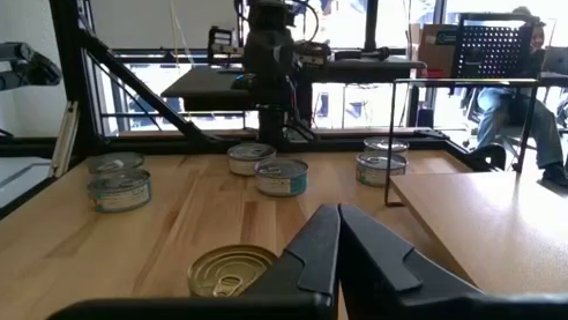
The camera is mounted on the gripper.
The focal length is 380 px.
(1) How far does the point at 178,112 lie from the point of view of this shot? A rough figure will do.
Solution: 751 mm
(2) How far does the point at 251,162 lie from the point of view of this shot? A rough figure will do.
Solution: 649 mm
(3) How far does the point at 458,34 lie from the point of view of this shot? A rough figure will do.
Solution: 2206 mm
